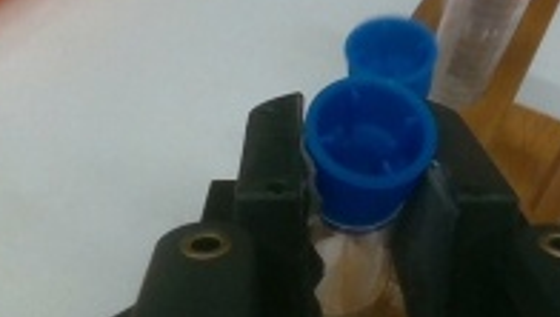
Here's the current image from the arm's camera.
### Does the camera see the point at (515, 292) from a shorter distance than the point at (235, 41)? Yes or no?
yes

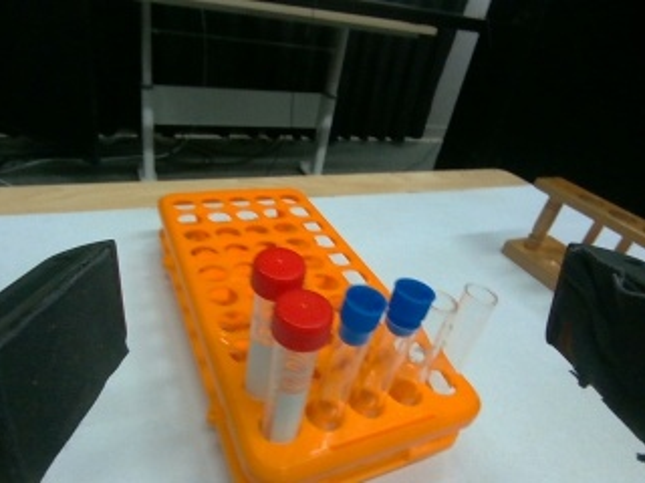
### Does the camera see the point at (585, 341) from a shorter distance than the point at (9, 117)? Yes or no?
yes

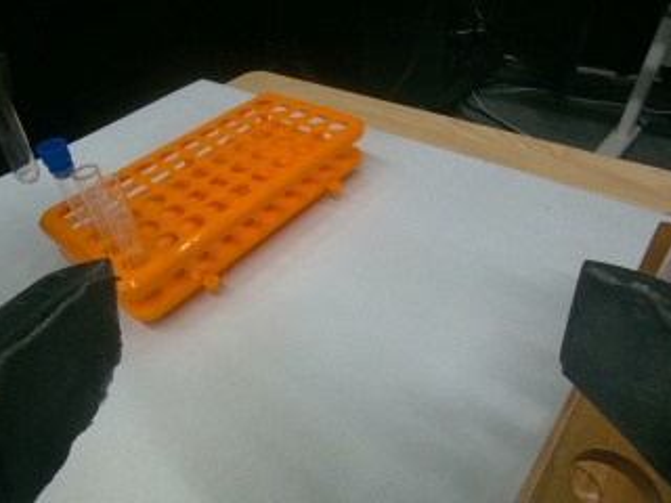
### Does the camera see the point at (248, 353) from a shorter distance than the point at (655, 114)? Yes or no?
yes

